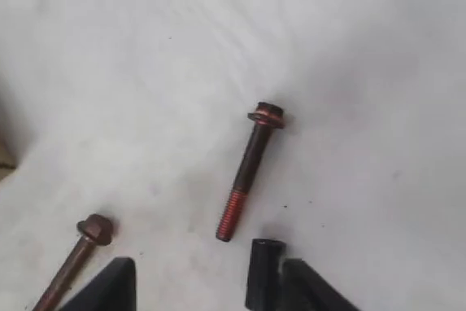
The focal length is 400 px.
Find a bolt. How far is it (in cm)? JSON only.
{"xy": [247, 171], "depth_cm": 20.6}
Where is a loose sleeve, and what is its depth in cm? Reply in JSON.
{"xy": [265, 274], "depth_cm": 19.7}
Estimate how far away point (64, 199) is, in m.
0.23
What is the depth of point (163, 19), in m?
0.23
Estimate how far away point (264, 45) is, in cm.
21.8
